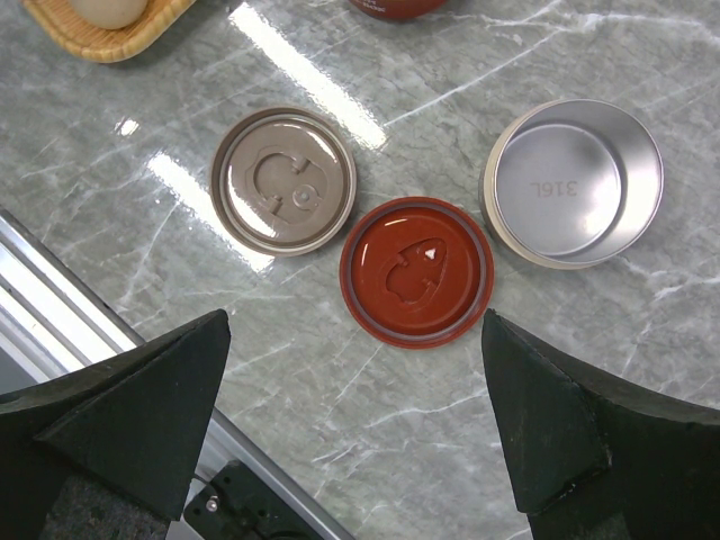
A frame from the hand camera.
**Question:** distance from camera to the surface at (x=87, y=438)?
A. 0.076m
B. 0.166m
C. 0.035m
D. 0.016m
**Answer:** A

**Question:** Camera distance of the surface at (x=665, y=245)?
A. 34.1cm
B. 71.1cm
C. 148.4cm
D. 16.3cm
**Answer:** A

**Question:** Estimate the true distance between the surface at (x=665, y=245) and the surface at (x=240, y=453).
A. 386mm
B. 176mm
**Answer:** A

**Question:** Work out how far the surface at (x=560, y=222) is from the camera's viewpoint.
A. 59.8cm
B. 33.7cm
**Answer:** B

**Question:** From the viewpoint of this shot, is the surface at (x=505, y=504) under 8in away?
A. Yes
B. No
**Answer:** B

